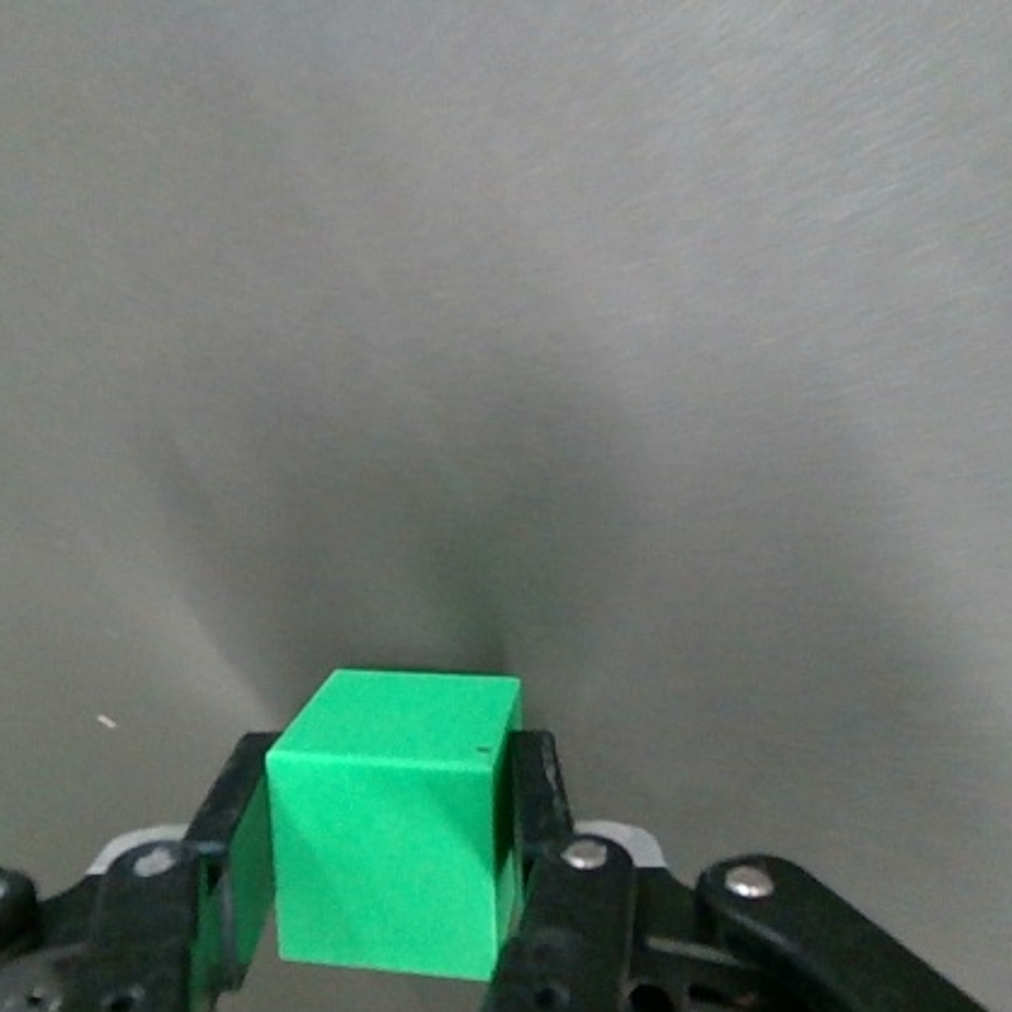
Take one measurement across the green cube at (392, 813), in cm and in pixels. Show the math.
Physical span ≈ 4.8 cm
Edges: (390, 968), (394, 671)
Span in the image = √((394 - 390)² + (968 - 671)²) = 297 px
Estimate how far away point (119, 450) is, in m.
0.189
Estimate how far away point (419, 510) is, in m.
0.174
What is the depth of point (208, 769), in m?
0.195
